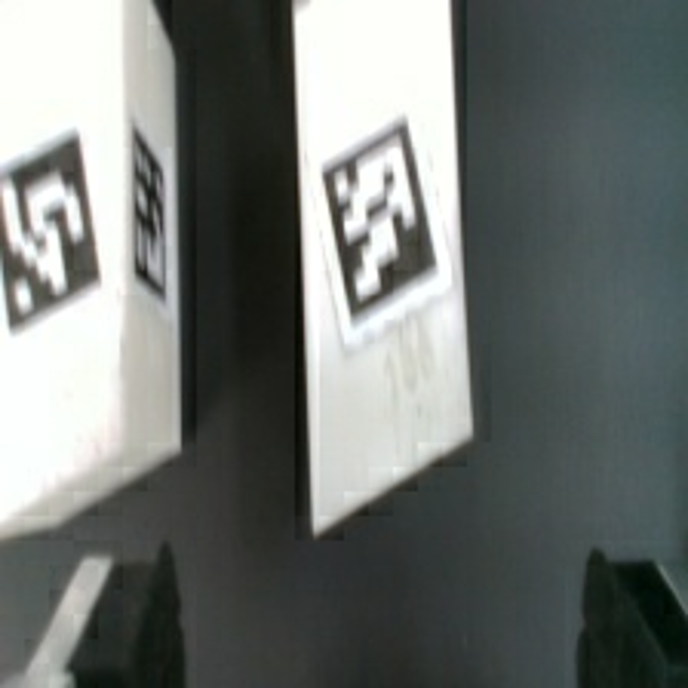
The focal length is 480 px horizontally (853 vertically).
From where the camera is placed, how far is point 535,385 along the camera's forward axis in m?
0.14

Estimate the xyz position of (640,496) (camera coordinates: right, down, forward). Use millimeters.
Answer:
(81, 25, 136)

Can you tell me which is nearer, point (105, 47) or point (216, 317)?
point (105, 47)

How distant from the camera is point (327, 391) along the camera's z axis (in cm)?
10.1

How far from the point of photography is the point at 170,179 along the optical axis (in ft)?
0.44

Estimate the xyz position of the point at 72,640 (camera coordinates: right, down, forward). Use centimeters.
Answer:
(-3.8, 2.3, 6.7)

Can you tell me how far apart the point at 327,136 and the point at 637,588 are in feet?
0.24

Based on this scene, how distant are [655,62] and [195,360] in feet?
0.47

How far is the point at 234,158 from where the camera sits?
139mm

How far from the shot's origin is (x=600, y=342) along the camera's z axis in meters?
0.14

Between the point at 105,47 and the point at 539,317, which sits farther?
the point at 539,317

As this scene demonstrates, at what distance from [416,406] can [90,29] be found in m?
0.08

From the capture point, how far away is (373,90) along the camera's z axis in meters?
0.11

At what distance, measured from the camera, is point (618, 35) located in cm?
14.4

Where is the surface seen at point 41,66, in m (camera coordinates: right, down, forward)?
(-0.066, -0.033, 0.104)

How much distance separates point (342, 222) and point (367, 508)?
0.167 feet

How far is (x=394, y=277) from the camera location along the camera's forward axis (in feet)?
0.34

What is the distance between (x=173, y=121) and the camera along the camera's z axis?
5.40 inches

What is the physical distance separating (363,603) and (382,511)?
0.01 meters

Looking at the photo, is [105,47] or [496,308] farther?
[496,308]

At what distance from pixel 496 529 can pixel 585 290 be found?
46 millimetres
